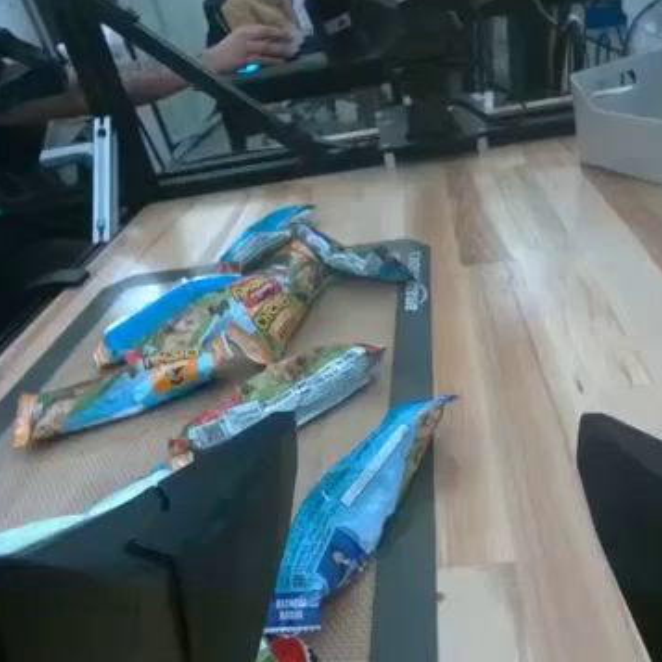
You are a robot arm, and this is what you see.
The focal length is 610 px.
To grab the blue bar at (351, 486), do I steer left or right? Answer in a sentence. That's left.
